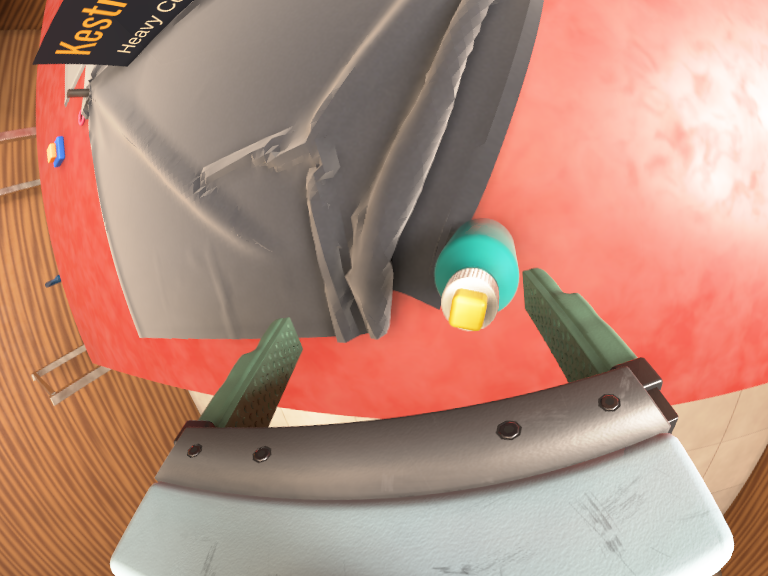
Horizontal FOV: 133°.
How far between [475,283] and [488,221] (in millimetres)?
101

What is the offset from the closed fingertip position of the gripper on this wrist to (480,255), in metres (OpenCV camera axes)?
(0.042, -0.029, 0.022)

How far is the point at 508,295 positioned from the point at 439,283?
0.041m

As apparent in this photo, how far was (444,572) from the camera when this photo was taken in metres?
0.032

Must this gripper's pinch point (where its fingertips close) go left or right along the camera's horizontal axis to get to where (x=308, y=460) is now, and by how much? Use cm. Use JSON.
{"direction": "left", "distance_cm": 2.5}

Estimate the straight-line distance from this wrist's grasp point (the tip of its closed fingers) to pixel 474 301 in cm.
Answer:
3.2

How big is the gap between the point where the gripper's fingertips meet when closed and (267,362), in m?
0.066

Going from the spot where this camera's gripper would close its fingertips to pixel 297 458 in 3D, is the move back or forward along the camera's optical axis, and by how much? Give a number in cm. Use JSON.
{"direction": "back", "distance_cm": 9.3}

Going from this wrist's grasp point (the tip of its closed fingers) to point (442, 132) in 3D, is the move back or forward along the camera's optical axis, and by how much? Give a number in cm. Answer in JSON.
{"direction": "forward", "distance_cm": 6.8}

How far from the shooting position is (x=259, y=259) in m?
0.337

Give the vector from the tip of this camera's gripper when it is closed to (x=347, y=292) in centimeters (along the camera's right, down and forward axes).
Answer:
(-4.4, -0.8, 15.2)

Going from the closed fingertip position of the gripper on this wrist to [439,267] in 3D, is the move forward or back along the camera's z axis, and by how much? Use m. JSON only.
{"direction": "forward", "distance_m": 0.039}

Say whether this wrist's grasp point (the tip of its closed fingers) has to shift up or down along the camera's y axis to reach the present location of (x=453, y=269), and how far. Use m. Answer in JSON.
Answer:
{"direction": "up", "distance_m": 0.022}

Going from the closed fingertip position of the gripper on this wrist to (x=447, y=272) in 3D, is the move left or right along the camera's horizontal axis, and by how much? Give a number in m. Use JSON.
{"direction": "right", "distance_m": 0.025}

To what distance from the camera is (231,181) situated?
317 mm

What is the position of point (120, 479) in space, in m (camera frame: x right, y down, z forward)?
(-1.583, 1.151, 1.295)

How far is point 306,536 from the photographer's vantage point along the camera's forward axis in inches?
1.63

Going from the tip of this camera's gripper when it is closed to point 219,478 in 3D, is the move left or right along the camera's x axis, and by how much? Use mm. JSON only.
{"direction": "left", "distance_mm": 45}

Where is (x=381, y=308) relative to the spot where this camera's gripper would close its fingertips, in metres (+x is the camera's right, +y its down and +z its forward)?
(-0.012, 0.006, 0.127)

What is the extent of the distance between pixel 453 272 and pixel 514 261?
3.7cm
